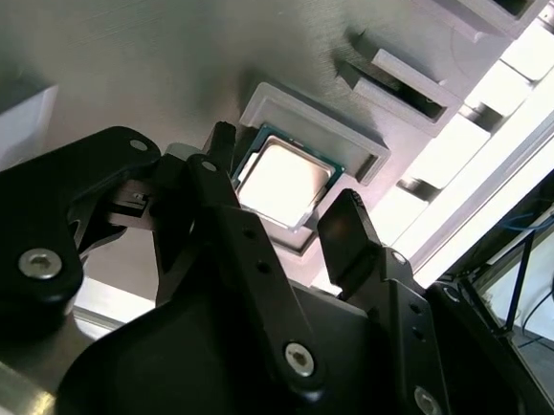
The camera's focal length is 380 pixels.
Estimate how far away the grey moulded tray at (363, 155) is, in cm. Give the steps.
Actual size ≈ 5.7 cm
Edge pixels: (250, 99), (382, 165)
Size in pixels = √((382 - 250)² + (165 - 99)²) = 148 px
Depth = focal length × actual size / size in pixels = 380 × 5.7 / 148 = 14.6 cm
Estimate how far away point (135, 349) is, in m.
0.060
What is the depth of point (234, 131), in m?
0.140
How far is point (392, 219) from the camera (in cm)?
18.4
